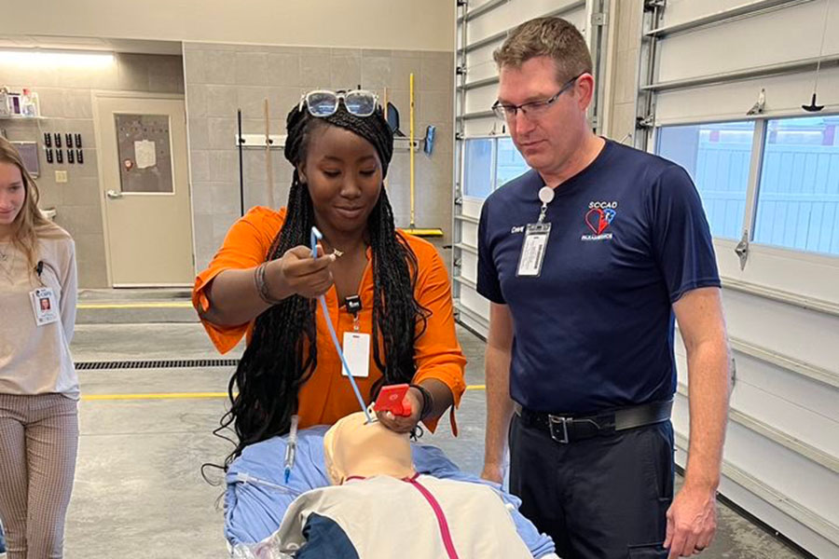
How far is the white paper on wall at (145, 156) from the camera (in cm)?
700.4
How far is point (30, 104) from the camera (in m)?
6.51
